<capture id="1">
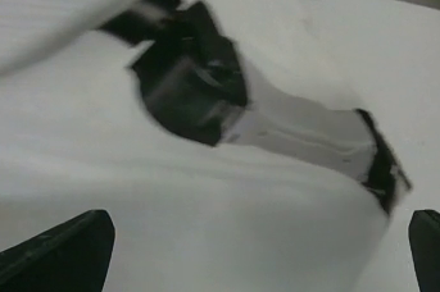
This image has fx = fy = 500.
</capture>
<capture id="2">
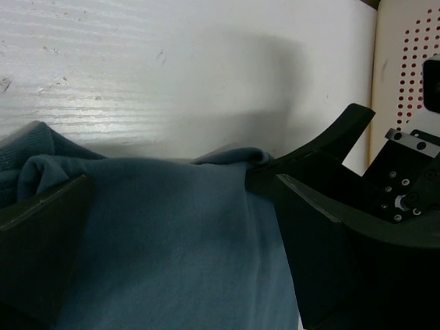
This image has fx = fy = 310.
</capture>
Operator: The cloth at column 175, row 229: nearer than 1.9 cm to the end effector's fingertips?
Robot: no
